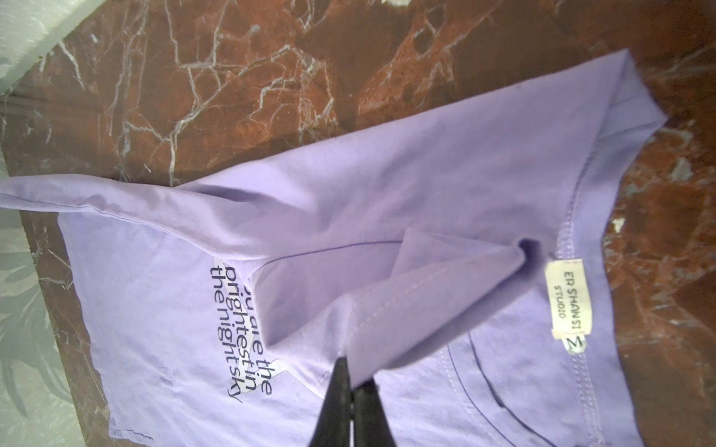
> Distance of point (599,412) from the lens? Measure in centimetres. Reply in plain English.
From the lens, point (599,412) is about 13.6cm away.
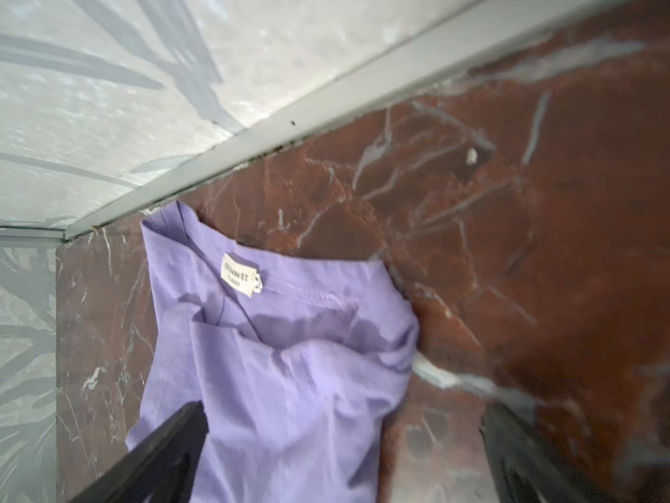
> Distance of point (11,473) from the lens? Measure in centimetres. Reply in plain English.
From the lens, point (11,473) is about 51.8cm away.
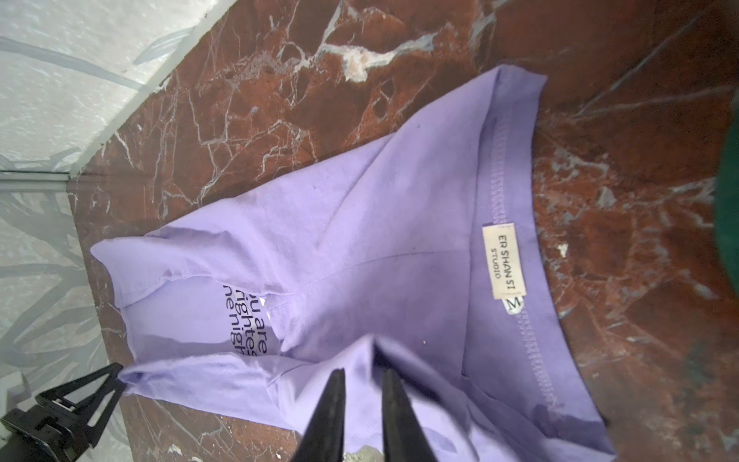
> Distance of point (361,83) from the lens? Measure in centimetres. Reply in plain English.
From the lens, point (361,83) is about 18.1cm away.
